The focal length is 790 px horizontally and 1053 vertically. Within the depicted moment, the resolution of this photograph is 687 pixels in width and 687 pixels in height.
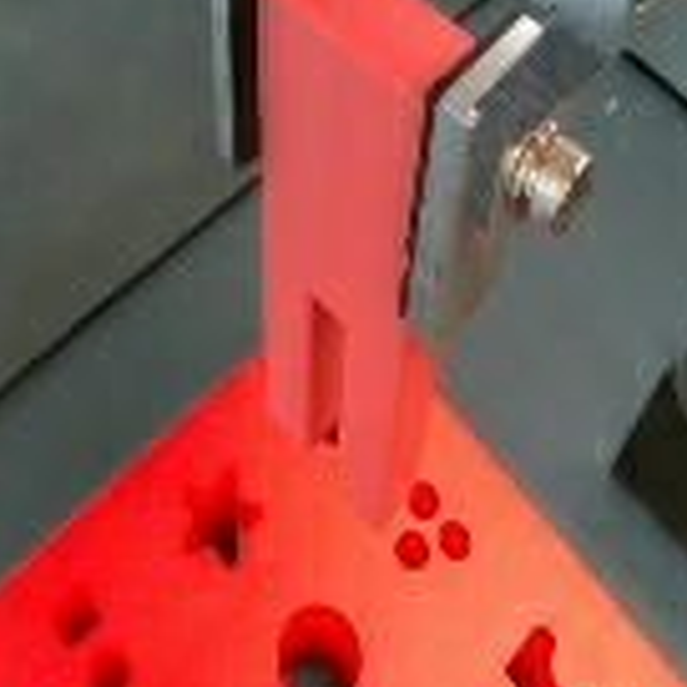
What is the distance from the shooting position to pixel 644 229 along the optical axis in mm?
524

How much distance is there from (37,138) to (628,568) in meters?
0.36

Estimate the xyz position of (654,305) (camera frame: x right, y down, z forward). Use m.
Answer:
(0.190, -0.017, 0.496)

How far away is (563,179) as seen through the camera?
4.30 inches

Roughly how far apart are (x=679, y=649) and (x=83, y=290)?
0.35 meters

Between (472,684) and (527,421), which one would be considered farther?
(527,421)

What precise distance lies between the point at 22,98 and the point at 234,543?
21.1cm

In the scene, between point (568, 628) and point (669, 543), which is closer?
point (568, 628)

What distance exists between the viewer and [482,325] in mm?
475

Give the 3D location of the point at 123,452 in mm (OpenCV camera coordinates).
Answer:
(-117, 44, 416)

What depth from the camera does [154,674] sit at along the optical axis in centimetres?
31.8

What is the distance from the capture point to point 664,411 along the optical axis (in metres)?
0.40

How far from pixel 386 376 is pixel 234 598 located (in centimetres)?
20.4

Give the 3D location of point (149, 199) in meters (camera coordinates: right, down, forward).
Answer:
(-0.115, -0.064, 0.464)

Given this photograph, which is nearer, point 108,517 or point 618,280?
point 108,517

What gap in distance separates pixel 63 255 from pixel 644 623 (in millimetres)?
341

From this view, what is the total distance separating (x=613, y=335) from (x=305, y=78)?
388 mm

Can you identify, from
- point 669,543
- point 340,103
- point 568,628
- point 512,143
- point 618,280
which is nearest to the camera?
point 512,143

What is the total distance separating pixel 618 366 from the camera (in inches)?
18.61

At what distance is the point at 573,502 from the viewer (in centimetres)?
42.9

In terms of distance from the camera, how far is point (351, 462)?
0.595 feet

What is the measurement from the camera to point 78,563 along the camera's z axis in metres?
0.34

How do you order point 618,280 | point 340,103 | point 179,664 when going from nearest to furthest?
point 340,103
point 179,664
point 618,280
